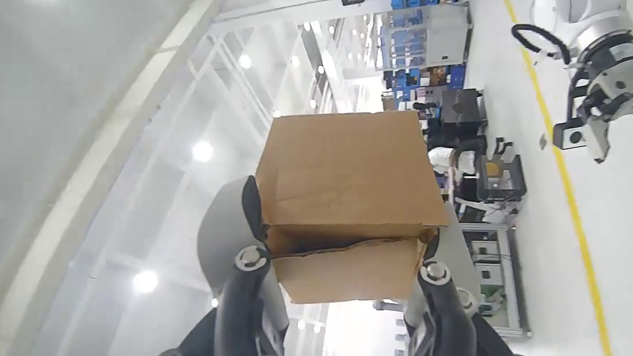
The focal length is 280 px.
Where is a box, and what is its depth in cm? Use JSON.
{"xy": [349, 191], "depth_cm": 11.4}
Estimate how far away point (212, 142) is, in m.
6.234
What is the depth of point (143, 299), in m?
4.767
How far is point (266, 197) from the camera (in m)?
0.114
